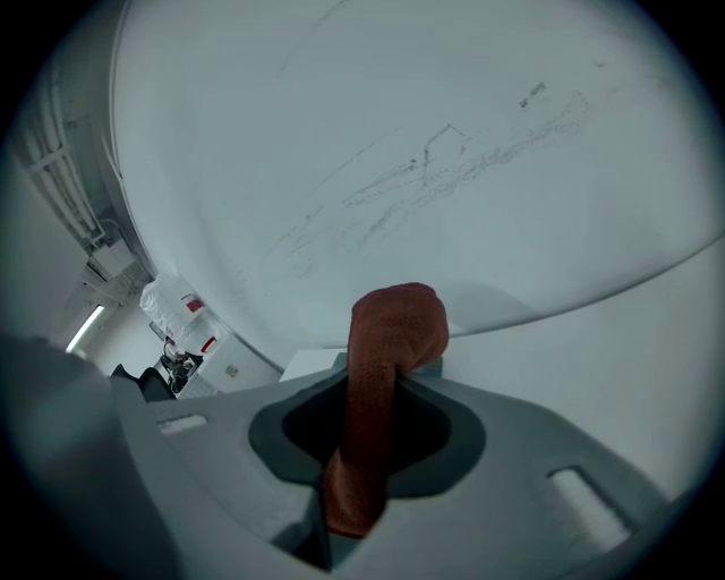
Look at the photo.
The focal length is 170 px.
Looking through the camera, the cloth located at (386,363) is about 9.6 centimetres away.
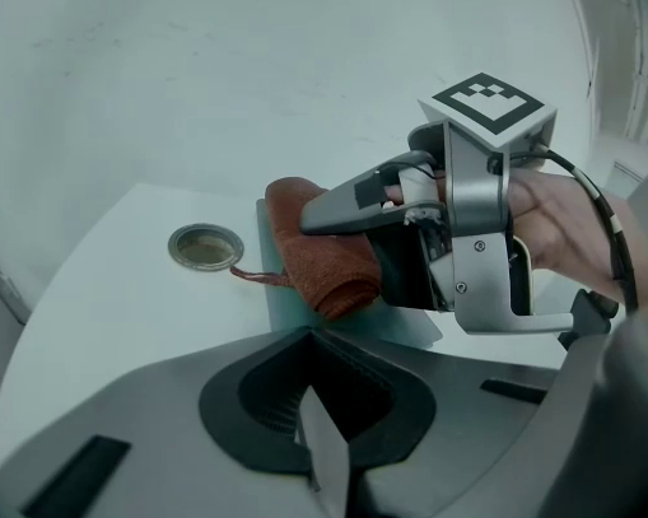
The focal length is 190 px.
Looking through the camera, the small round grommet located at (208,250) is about 16.3 centimetres away.
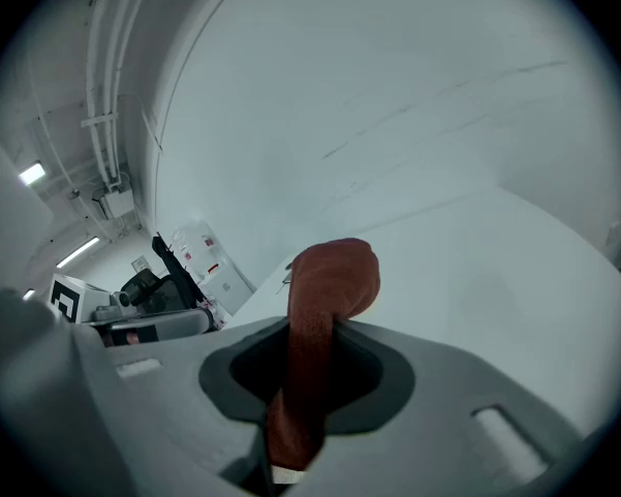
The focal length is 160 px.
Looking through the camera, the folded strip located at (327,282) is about 10.0 centimetres away.
